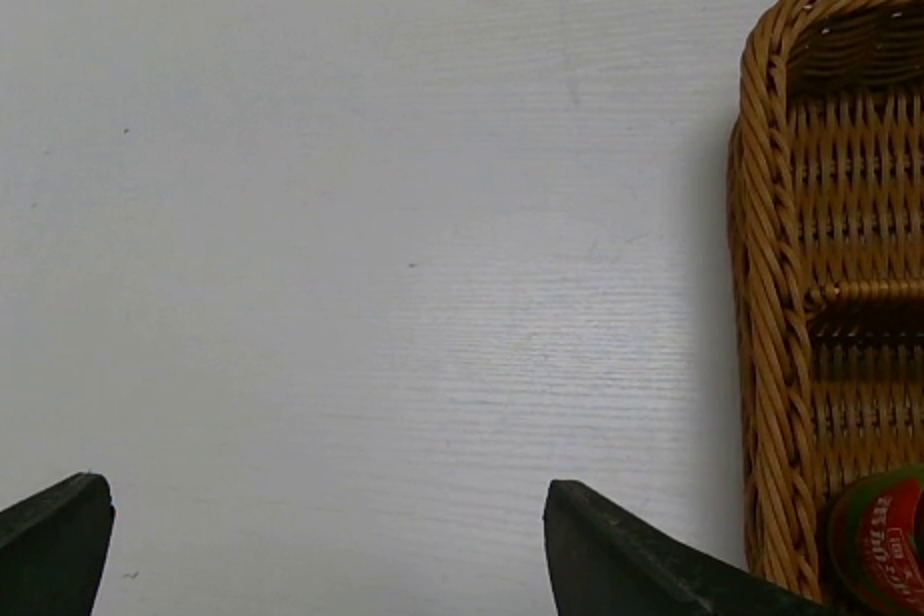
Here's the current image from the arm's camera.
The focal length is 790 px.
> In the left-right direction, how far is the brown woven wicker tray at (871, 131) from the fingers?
Right by 221 mm.
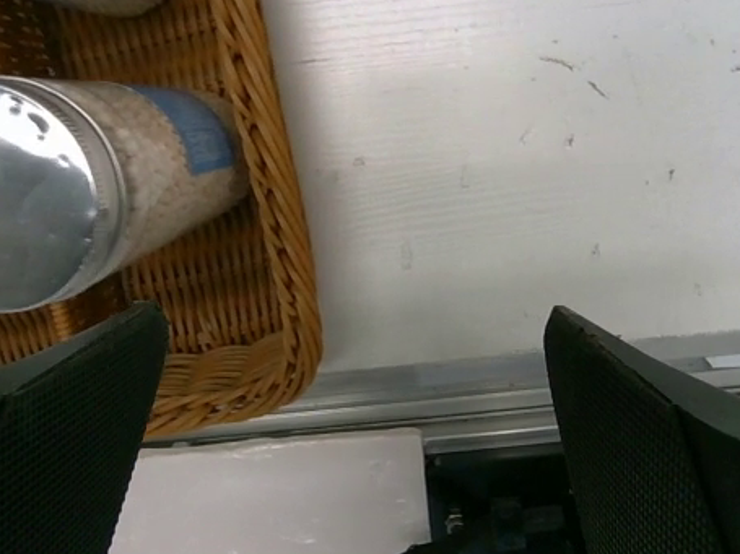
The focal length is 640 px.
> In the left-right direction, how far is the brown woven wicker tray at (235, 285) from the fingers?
Left by 66 mm.
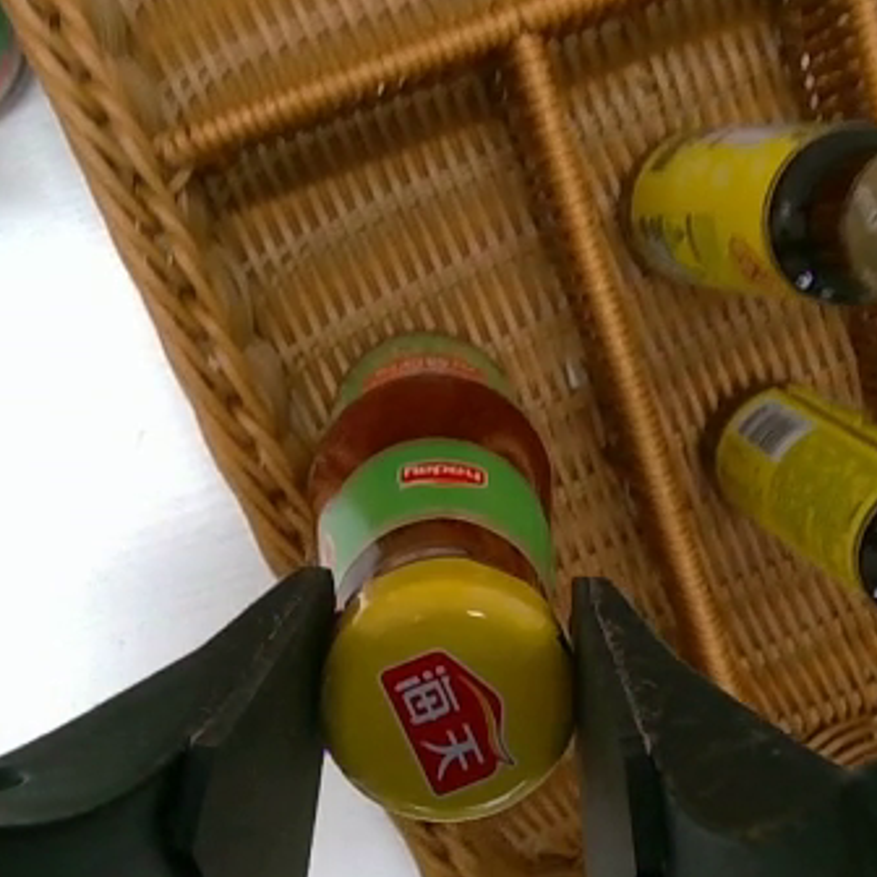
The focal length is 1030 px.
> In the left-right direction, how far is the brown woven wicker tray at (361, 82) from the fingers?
Left by 25 mm.
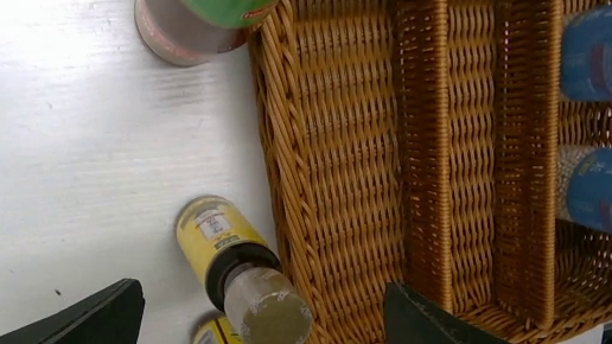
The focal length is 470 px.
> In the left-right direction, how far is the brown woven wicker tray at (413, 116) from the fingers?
Right by 94 mm.
